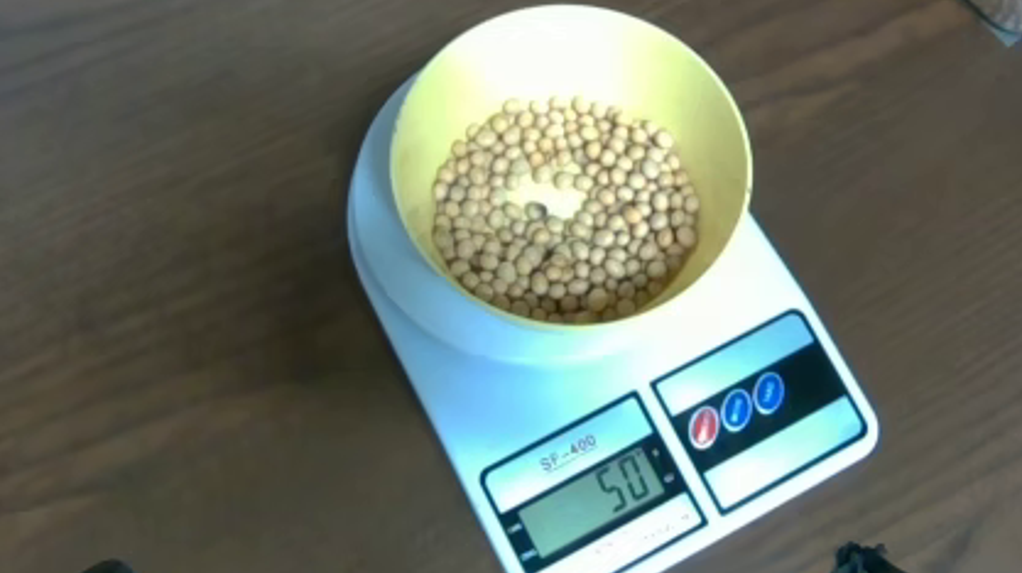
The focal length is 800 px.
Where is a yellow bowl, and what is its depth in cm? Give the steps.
Position in the image: (569, 52)
Edge pixels: (450, 45), (691, 286)
Size in pixels = √((691 - 450)² + (286 - 45)²) = 341 px
Actual size ≈ 11.8 cm
Depth = focal length × actual size / size in pixels = 800 × 11.8 / 341 = 27.7 cm
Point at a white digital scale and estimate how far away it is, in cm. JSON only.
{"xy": [635, 444], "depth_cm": 29.6}
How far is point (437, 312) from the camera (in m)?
0.280
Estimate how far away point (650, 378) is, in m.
0.302
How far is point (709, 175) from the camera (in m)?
0.284
